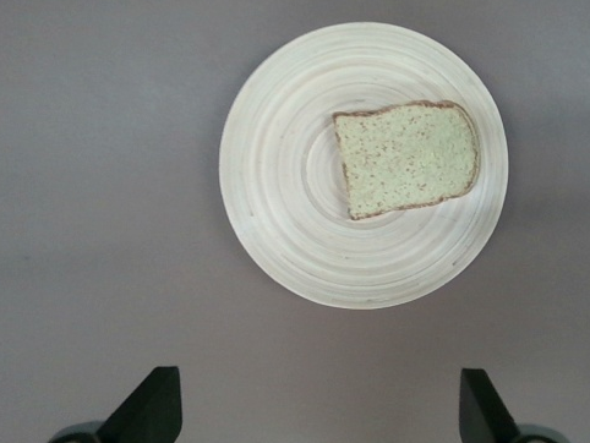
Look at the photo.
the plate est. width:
29.6 centimetres
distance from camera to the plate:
51.1 centimetres
